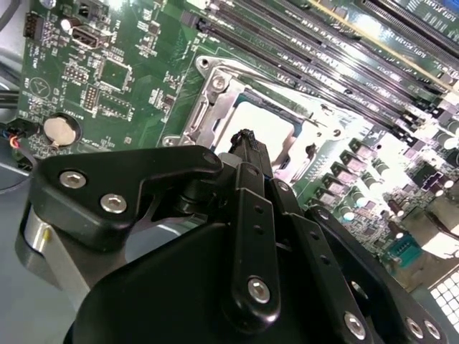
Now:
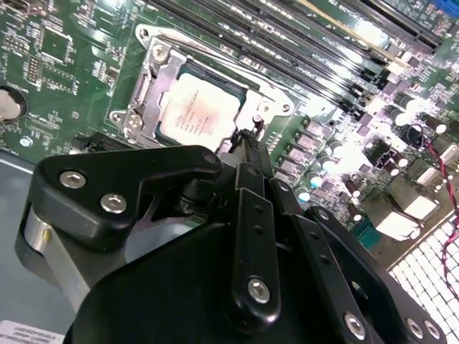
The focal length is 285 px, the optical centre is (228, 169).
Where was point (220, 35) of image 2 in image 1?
[279, 65]
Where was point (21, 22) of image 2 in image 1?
[83, 53]
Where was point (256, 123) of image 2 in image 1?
[307, 147]
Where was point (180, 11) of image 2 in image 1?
[241, 43]
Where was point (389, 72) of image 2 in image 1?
[441, 100]
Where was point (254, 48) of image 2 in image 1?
[312, 77]
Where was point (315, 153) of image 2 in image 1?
[361, 175]
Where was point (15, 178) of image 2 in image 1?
hidden
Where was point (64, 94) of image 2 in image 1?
[119, 121]
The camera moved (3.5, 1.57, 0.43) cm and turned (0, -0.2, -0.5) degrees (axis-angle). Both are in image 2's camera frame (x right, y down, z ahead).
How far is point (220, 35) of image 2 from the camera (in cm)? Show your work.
In image 1: (279, 65)
Lens distortion: small
Corrected for the turn = (279, 65) rotated by (0, 0.2, 0.5) degrees = (281, 65)
Parallax in x = 281 - 220 = 61 px
Pixels from centre = 281 - 228 = 53 px
Depth = (focal length * move right - pixels from centre * move ahead) / parallax = (285 * 3.5 - 53 * 0.43) / 61 = (997.5 - 22.79) / 61 = 974.71 / 61 = 16.0 cm
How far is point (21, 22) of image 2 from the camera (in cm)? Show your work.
In image 1: (83, 53)
Lens distortion: small
Corrected for the turn = (83, 53) rotated by (0, 0.2, 0.5) degrees = (85, 52)
Parallax in x = 85 - 21 = 64 px
Pixels from centre = 85 - 228 = -143 px
Depth = (focal length * move right - pixels from centre * move ahead) / parallax = (285 * 3.5 - (-143) * 0.43) / 64 = (997.5 - (-61.49)) / 64 = 1058.99 / 64 = 16.5 cm
